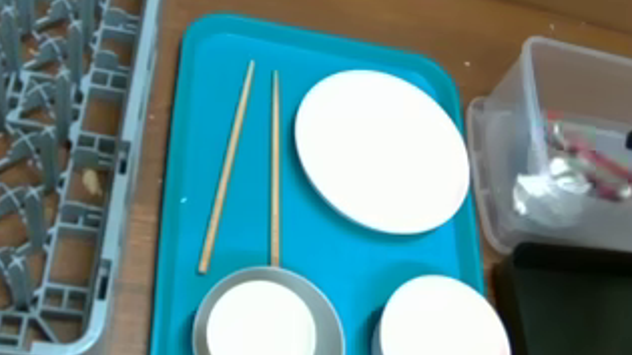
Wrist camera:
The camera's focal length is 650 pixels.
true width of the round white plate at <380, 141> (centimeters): 18.8
